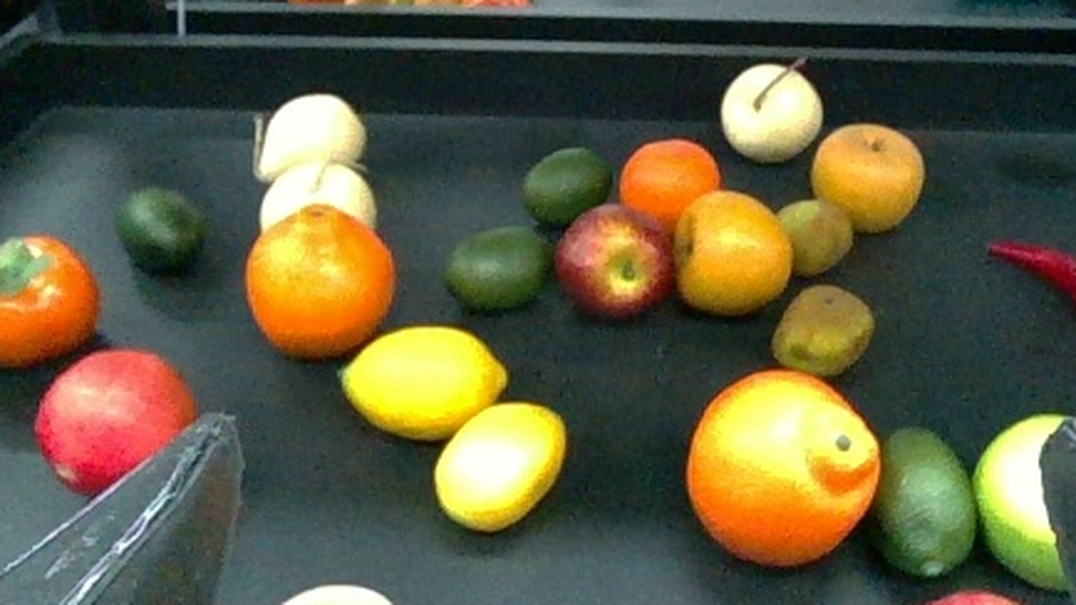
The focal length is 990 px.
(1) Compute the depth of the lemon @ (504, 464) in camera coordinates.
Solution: 0.537 m
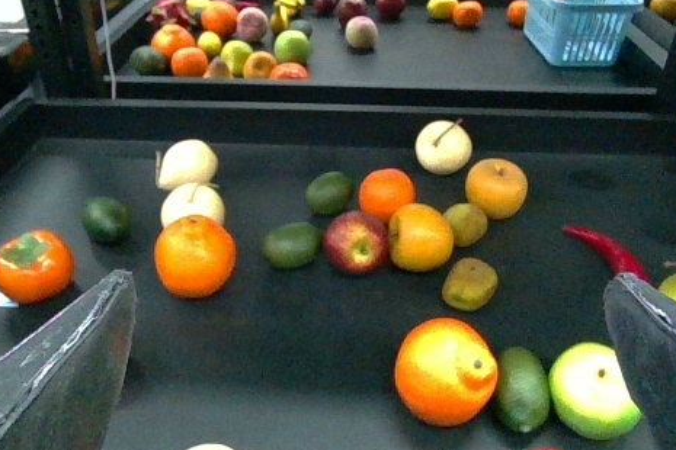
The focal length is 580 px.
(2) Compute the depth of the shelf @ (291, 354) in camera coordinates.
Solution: 0.633 m
